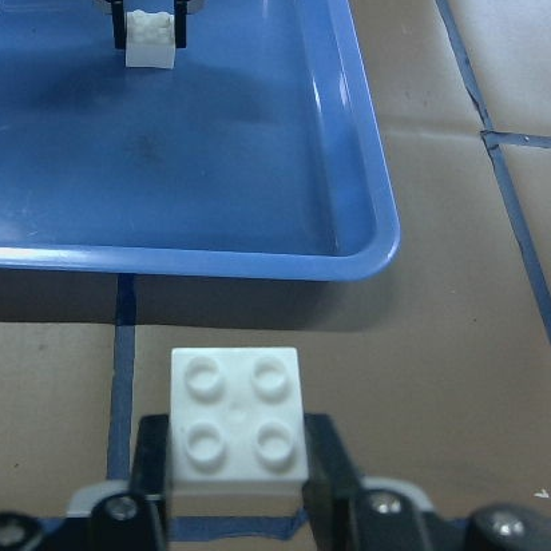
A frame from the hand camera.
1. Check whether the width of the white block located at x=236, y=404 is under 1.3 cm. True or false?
False
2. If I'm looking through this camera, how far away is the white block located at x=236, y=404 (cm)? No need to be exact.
~15 cm
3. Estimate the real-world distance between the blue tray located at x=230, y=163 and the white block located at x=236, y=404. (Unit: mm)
~247 mm
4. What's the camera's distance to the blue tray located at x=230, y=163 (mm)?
~381 mm
